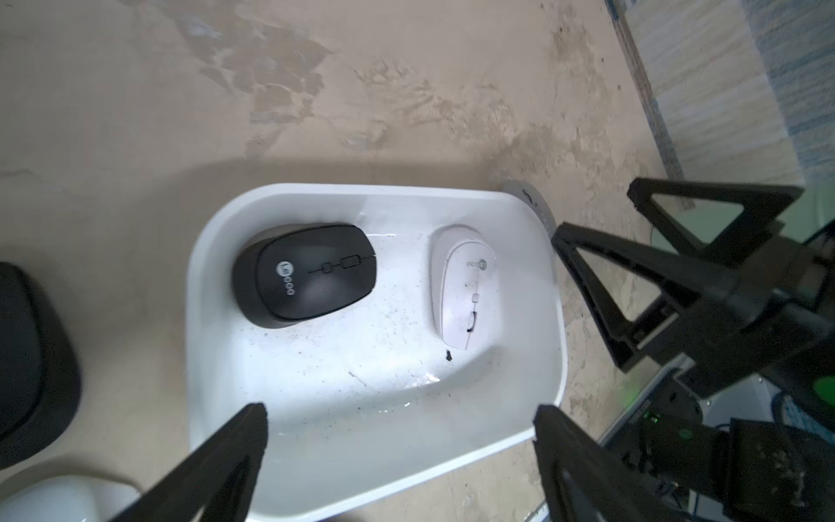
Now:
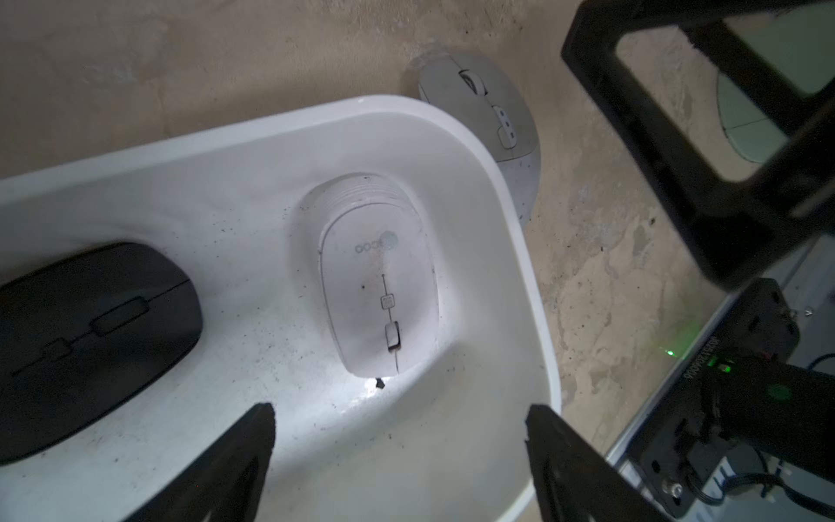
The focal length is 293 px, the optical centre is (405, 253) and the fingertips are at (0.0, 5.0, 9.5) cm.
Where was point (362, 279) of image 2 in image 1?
[466, 281]
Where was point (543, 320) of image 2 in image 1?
[564, 336]
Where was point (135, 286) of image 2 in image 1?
[357, 249]
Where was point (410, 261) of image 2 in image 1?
[490, 280]
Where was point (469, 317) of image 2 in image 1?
[508, 330]
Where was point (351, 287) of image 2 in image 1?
[459, 283]
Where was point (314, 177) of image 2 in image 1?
[444, 221]
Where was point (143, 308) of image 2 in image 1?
[358, 261]
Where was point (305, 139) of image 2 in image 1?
[450, 202]
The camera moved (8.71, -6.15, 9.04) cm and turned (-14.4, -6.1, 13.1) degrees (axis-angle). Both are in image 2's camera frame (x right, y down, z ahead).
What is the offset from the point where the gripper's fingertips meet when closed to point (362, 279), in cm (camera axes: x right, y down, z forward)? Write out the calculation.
Match in image 1: (466, 281)
Lens distortion: small
Without the rotation = (466, 281) rotated by (14.4, 6.1, -13.1) degrees = (497, 188)
Disparity in x = 497 − 362 = 135 px
Pixels from centre = 497 − 405 = 92 px
Depth = (focal length × move right − pixels from centre × move ahead) ÷ disparity = (293 × 8.71 − 92 × 9.04) ÷ 135 = (2552.03 − 831.68) ÷ 135 = 1720.35 ÷ 135 = 12.7 cm
Right of the camera = (x − centre x) × depth ÷ focal length = (362 − 405) × 12.7 ÷ 293 = -1.9 cm
Down from the camera = (y − centre y) × depth ÷ focal length = (279 − 253) × 12.7 ÷ 293 = 1.1 cm
Offset = (right, down, depth) − fingertips = (-1.9, 1.1, 12.7) − (0.0, 5.0, 9.5) = (-1.9, -3.9, 3.2) cm
Would the fingertips close on that exact spot? no
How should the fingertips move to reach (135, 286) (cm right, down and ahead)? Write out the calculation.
Match in image 1: (357, 249)
Lens distortion: small
Without the rotation = (357, 249) rotated by (14.4, 6.1, -13.1) degrees = (379, 182)
Disparity in x = 379 − 135 = 244 px
Pixels from centre = 379 − 405 = -26 px
Depth = (focal length × move right − pixels from centre × move ahead) ÷ disparity = (293 × 8.71 − (-26) × 9.04) ÷ 244 = (2552.03 − (-235.04)) ÷ 244 = 2787.07 ÷ 244 = 11.4 cm
Right of the camera = (x − centre x) × depth ÷ focal length = (135 − 405) × 11.4 ÷ 293 = -10.5 cm
Down from the camera = (y − centre y) × depth ÷ focal length = (286 − 253) × 11.4 ÷ 293 = 1.3 cm
Offset = (right, down, depth) − fingertips = (-10.5, 1.3, 11.4) − (0.0, 5.0, 9.5) = (-10.5, -3.7, 1.9) cm
Would the fingertips close on that exact spot? no
